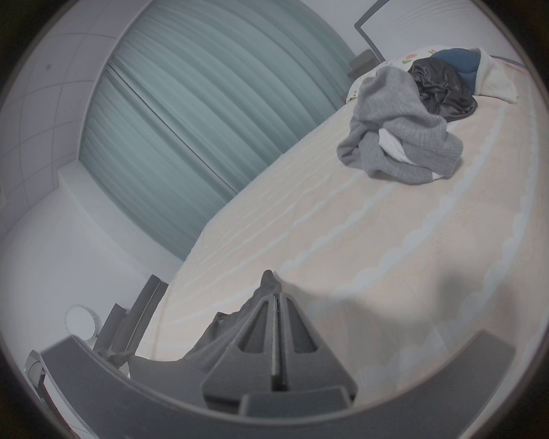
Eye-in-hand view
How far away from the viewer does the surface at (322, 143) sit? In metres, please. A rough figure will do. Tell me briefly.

From where the picture was taken, the surface at (322, 143) is about 0.51 m away.

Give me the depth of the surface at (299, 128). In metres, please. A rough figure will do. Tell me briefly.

The camera sees the surface at (299, 128) at a depth of 1.12 m.

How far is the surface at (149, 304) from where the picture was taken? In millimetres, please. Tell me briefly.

Relative to the camera, the surface at (149, 304) sits at a depth of 1367 mm.

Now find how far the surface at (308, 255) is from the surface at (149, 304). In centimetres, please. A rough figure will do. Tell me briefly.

The distance from the surface at (149, 304) to the surface at (308, 255) is 227 cm.

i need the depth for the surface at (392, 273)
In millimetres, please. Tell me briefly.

Measured from the camera, the surface at (392, 273) is 102 mm away.

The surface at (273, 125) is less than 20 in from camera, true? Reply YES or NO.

NO.

